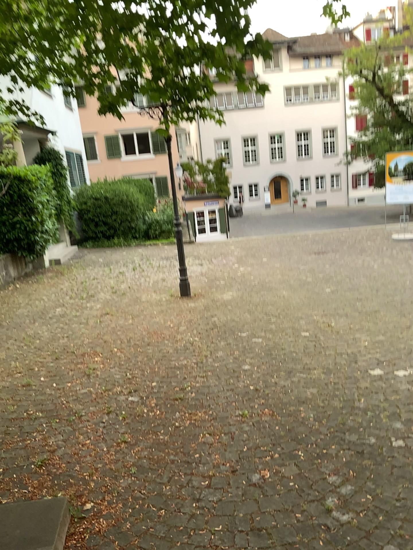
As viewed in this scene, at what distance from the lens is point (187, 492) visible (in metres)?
2.42

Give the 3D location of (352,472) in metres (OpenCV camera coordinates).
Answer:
(0.78, 1.07, 2.45)

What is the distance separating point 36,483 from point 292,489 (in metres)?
1.45

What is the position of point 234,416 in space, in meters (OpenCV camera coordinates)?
(0.19, 1.00, 3.20)

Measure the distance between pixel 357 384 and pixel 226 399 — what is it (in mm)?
1015

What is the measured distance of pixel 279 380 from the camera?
3754mm

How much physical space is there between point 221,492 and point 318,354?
2.13 m

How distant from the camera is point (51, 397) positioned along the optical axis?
3.80m

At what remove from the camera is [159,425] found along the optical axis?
10.4 ft

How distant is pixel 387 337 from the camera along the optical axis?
179 inches

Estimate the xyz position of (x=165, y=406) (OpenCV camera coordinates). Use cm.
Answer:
(-32, 100, 346)

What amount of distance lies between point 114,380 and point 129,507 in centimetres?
179

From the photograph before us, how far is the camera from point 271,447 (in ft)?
9.09

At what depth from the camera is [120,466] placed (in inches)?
107

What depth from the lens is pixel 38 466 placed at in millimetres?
2805

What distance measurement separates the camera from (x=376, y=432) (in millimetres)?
2822
